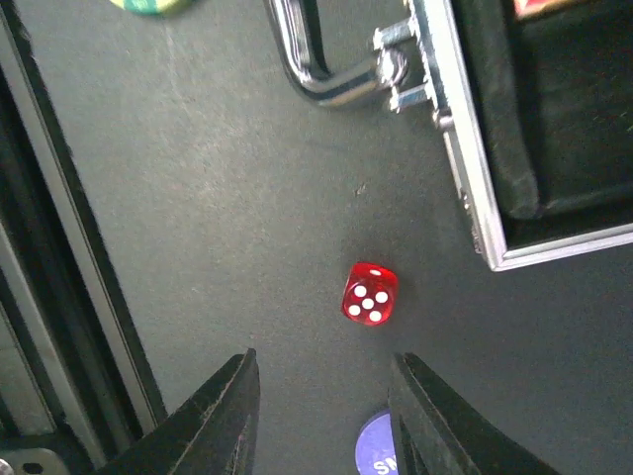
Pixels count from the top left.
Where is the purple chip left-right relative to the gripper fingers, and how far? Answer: 24 mm to the right
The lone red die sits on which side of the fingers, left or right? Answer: right
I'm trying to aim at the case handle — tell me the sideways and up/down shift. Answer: 2 mm to the left, then 67 mm up
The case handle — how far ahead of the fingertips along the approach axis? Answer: about 55 mm
